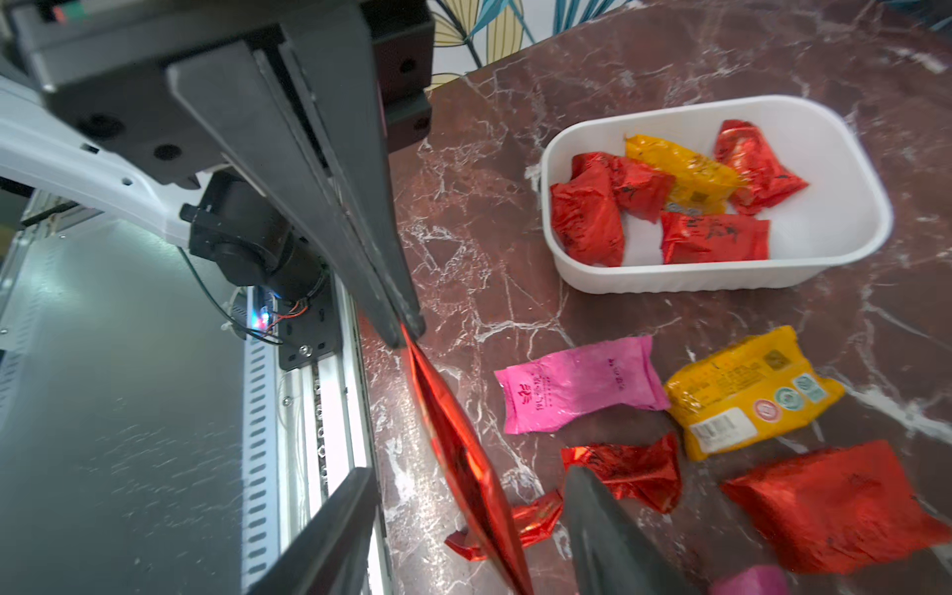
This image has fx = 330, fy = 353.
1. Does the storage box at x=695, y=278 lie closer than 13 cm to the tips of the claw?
No.
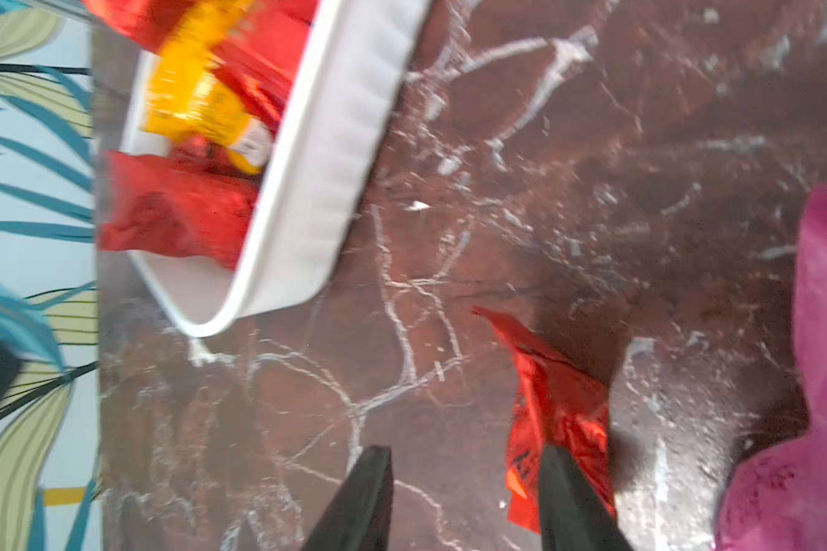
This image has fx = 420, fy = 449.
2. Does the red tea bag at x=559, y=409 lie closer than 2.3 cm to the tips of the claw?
No.
